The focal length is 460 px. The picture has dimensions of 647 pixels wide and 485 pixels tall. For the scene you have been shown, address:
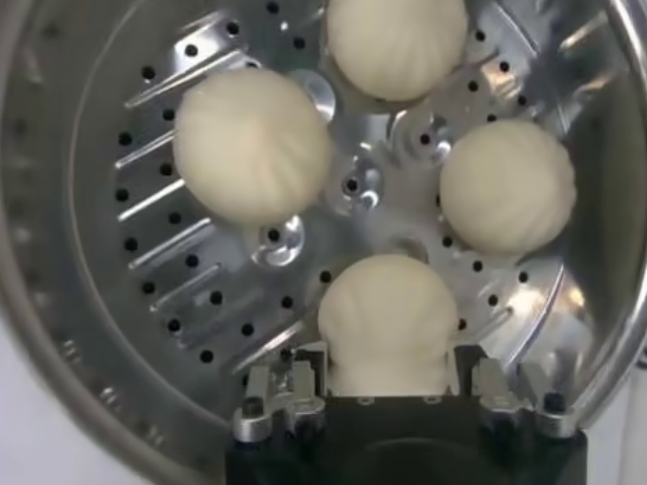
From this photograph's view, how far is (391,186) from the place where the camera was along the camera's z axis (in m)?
0.252

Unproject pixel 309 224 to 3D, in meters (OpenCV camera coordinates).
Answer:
(-0.007, -0.010, 0.251)

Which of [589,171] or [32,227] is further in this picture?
[589,171]

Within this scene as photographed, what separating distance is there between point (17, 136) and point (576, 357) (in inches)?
10.41

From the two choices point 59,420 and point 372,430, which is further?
point 59,420

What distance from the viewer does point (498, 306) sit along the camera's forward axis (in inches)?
9.87

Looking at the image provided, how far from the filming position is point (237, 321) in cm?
24.6

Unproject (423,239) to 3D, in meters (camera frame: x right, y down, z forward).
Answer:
(0.056, -0.002, 0.251)

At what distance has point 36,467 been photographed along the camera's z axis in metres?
0.372

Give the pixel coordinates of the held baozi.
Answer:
(388,318)

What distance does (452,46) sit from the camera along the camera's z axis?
0.744 ft

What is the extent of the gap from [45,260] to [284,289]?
108 millimetres

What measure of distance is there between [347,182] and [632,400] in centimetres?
39.4

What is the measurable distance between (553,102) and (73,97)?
0.820ft

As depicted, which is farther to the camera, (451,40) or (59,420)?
(59,420)

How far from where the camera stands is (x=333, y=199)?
0.825 feet

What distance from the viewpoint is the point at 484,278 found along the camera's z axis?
25.0cm

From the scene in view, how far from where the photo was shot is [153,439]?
18.6cm
